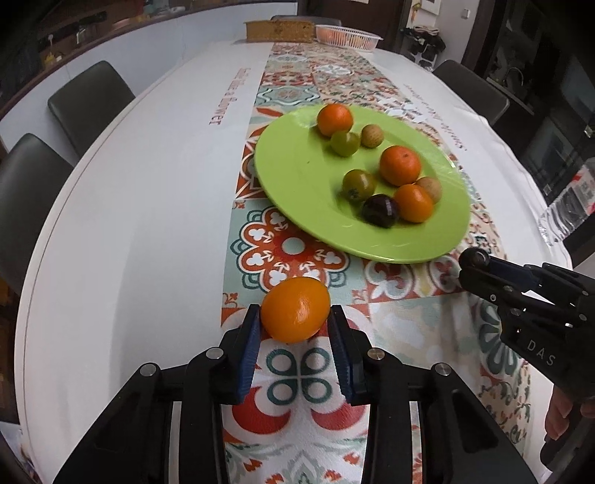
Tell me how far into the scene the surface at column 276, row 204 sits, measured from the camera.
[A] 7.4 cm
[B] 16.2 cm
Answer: [B]
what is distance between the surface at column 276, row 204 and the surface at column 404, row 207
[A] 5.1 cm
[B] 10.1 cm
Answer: [B]
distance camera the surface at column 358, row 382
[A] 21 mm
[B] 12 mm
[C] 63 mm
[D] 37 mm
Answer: [C]
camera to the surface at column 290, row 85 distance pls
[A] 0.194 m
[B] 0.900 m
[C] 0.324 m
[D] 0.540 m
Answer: [C]
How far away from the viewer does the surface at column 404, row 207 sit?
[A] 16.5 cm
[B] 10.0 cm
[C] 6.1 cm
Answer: [A]
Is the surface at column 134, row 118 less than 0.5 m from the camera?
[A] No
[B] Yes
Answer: [B]
